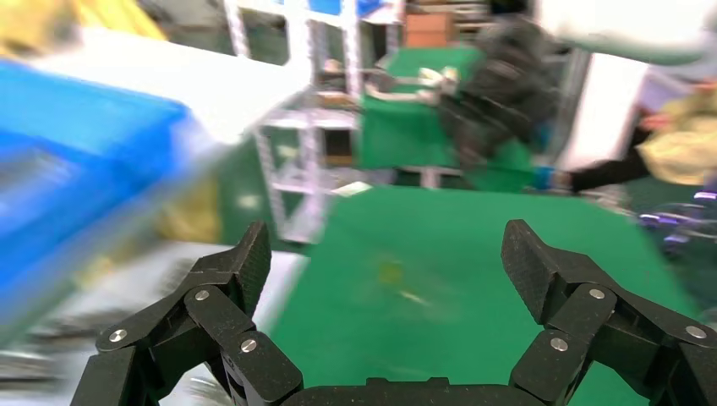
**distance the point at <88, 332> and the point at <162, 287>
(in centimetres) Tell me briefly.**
Estimated: 15.4 centimetres.

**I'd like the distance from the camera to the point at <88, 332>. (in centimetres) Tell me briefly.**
Estimated at 70.8 centimetres.

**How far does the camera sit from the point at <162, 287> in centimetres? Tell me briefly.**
81.4 centimetres from the camera.

